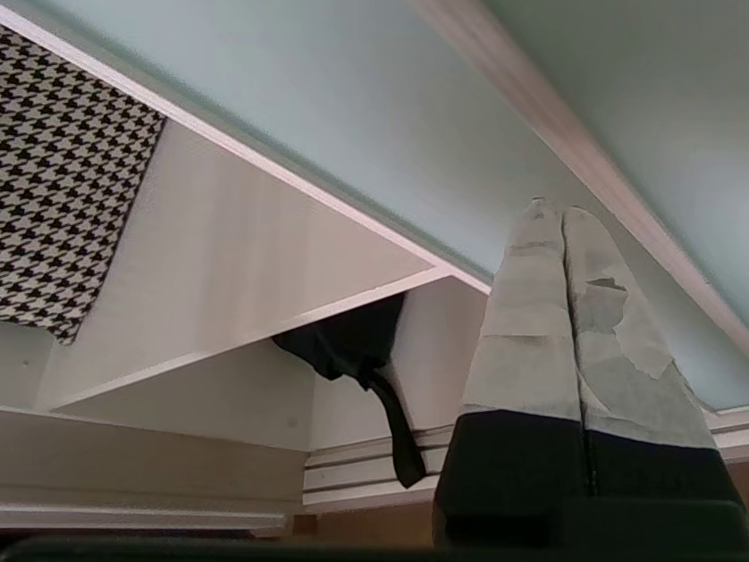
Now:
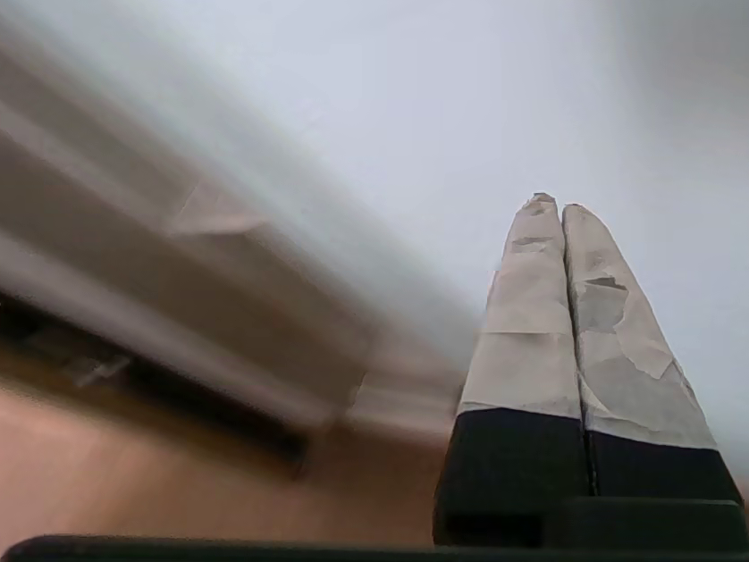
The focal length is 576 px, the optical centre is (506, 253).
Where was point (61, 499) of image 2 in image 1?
out of view
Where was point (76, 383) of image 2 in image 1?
out of view
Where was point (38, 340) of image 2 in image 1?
out of view
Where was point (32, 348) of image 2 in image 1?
out of view
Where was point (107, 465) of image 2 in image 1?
out of view
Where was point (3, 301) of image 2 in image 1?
out of view
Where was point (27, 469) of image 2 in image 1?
out of view
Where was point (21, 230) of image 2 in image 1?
out of view
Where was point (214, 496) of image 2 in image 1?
out of view
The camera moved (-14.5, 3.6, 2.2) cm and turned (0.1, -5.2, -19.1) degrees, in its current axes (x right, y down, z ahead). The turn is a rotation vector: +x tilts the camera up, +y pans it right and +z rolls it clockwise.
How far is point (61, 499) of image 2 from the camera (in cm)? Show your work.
In image 1: out of view, so can't triangulate
Depth by eye ≈ 138.3 cm
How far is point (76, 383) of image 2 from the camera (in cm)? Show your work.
In image 1: out of view, so can't triangulate
Depth by eye ≈ 78.8 cm
